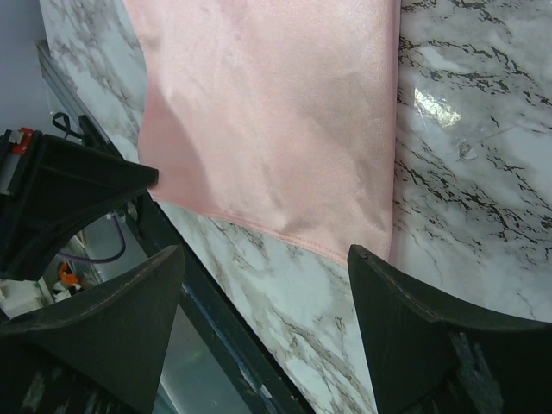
forward reach from the jaw tips to the shiny salmon-pink satin napkin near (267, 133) - 102 mm
